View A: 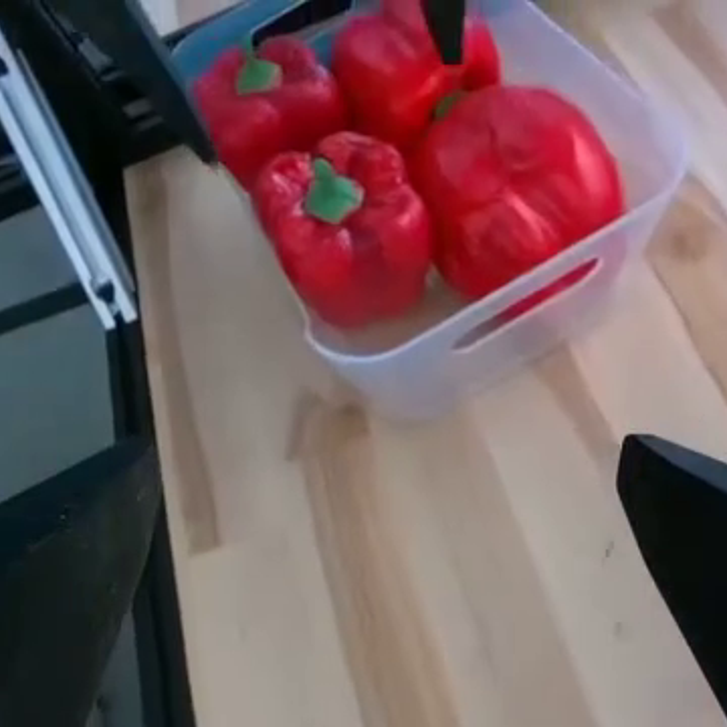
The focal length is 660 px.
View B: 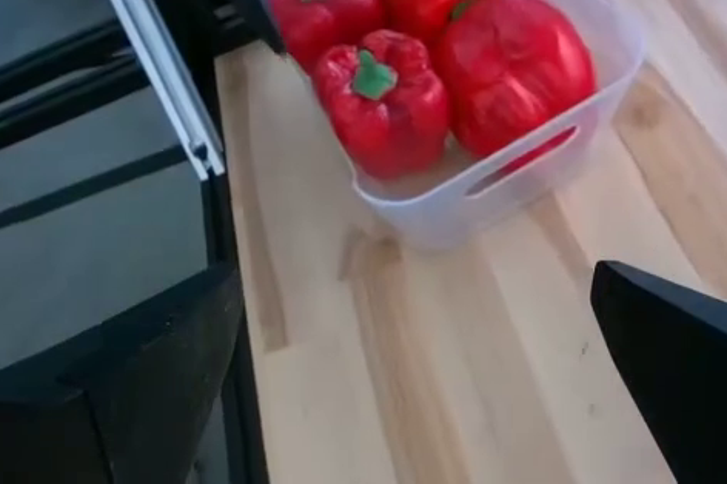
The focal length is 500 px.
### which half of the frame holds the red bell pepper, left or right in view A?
right

